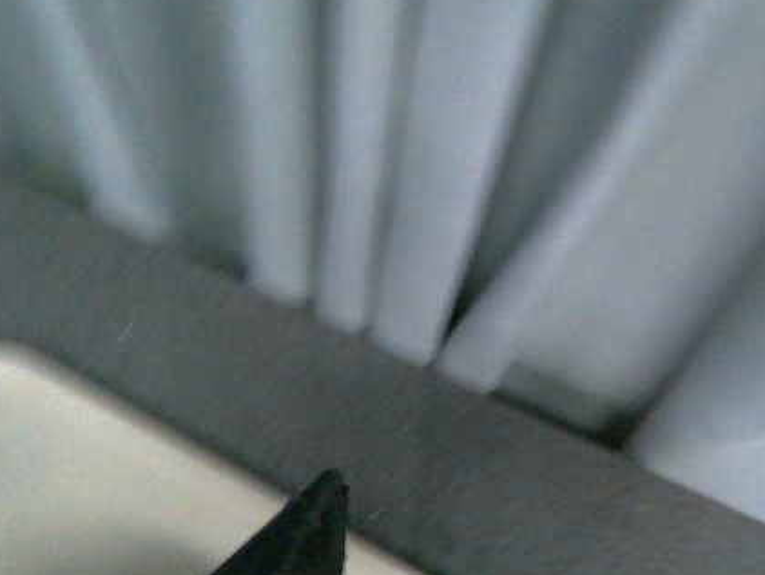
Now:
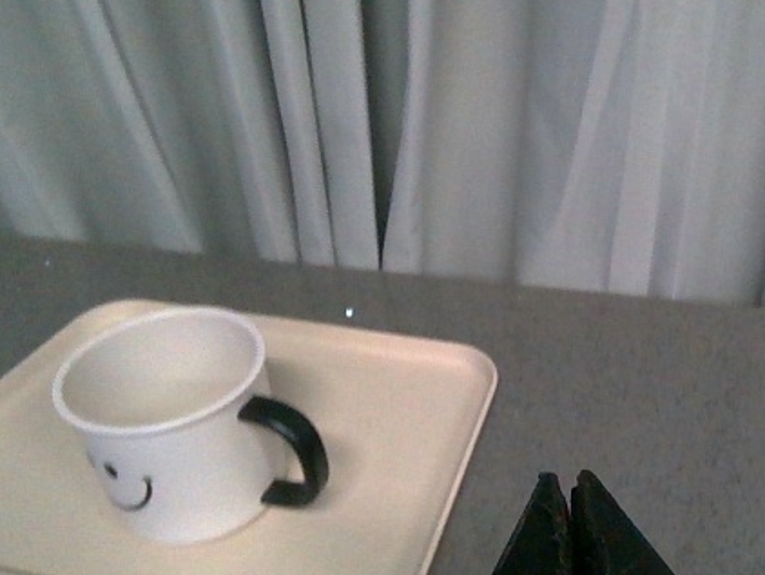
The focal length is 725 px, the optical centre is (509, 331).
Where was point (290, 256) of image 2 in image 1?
[297, 299]
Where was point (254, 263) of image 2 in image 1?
[238, 296]
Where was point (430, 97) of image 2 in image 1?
[621, 189]
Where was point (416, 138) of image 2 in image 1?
[565, 245]
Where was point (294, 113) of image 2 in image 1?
[352, 127]
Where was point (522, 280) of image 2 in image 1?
[652, 465]
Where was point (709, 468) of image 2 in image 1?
out of view
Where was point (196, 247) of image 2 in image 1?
[154, 230]
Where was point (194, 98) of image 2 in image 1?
[180, 15]
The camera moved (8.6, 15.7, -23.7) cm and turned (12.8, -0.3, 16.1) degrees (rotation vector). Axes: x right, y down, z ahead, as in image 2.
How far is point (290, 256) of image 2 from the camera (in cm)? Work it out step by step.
Same point in image 1: (297, 299)
Lens distortion: small
Without the rotation = (297, 299) rotated by (-12.8, 0.3, -16.1) degrees = (318, 522)
Disparity in y = 522 - 256 = 266 px
Pixels from centre = 522 - 331 = 191 px
Depth = (focal length × move down - pixels from centre × move ahead) / disparity = (725 × 15.7 - 191 × (-23.7)) / 266 = (11382.5 - (-4526.7)) / 266 = 15909.2 / 266 = 59.8 cm
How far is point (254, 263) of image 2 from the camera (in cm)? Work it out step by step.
Same point in image 1: (238, 296)
Lens distortion: small
Without the rotation = (238, 296) rotated by (-12.8, 0.3, -16.1) degrees = (259, 536)
Disparity in y = 536 - 263 = 273 px
Pixels from centre = 536 - 331 = 205 px
Depth = (focal length × move down - pixels from centre × move ahead) / disparity = (725 × 15.7 - 205 × (-23.7)) / 273 = (11382.5 - (-4858.5)) / 273 = 16241 / 273 = 59.5 cm
